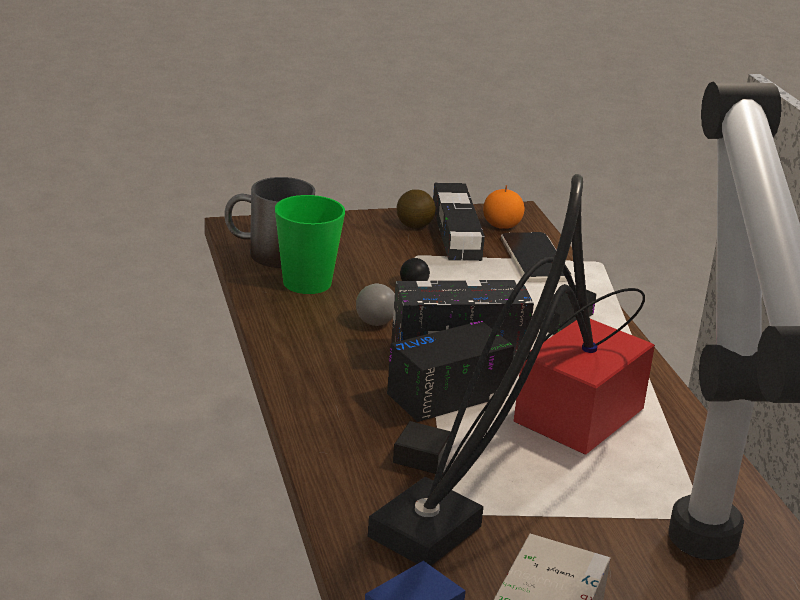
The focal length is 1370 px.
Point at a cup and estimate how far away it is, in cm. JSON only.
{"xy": [308, 241], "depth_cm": 175.2}
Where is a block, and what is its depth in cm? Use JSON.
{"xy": [420, 447], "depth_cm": 145.4}
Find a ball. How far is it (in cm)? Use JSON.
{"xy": [375, 304], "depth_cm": 170.3}
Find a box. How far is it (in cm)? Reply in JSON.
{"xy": [458, 222], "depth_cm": 193.5}
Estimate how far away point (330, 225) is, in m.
1.75
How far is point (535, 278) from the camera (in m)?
1.87
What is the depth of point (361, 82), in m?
5.02
